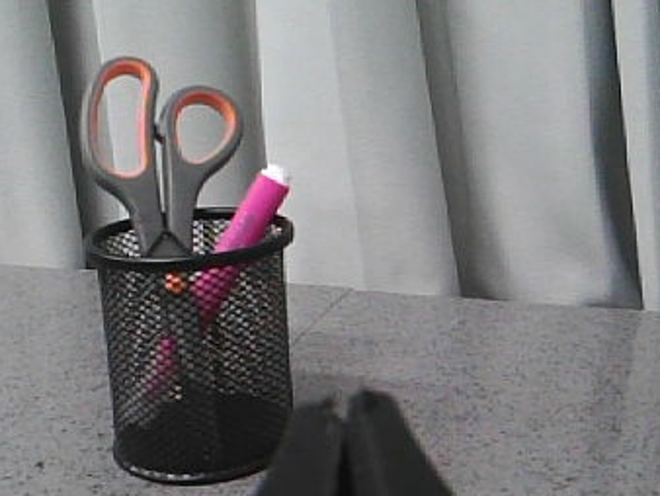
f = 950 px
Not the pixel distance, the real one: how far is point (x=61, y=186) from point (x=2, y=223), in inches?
about 2.2 in
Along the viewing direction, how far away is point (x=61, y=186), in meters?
about 0.721 m
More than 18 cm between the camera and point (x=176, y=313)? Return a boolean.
true
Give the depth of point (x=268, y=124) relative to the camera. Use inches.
about 25.8 in
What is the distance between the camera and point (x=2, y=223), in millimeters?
about 732 mm
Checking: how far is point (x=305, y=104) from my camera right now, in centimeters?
about 63.2 cm
